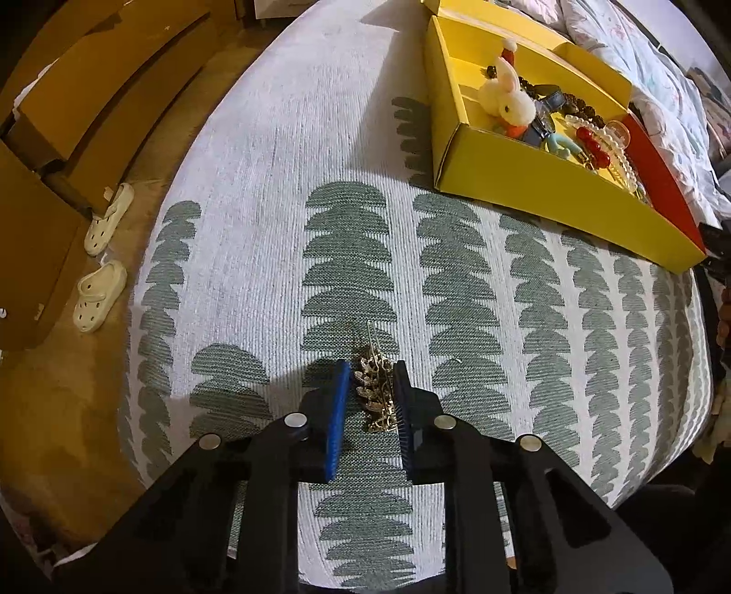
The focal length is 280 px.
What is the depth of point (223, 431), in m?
0.113
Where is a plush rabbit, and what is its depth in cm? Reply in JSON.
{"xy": [501, 95], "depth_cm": 15.9}
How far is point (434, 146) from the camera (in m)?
0.167
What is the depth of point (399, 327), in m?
0.143
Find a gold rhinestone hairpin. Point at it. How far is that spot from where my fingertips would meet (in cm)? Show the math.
Where the fingertips would meet: pixel (366, 371), depth ≈ 13.1 cm
Gold rhinestone hairpin: pixel (377, 390), depth ≈ 12.5 cm
Ahead = object depth - fingertip depth = 12.5 - 13.1 = -0.6 cm
Right of the fingertips ≈ 0.5 cm
Down from the fingertips ≈ 0.8 cm
Total distance = sqrt(ahead^2 + right^2 + down^2) = sqrt((-0.6)^2 + 0.5^2 + 0.8^2) = 1.1 cm
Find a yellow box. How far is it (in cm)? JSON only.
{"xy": [478, 163], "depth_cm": 13.9}
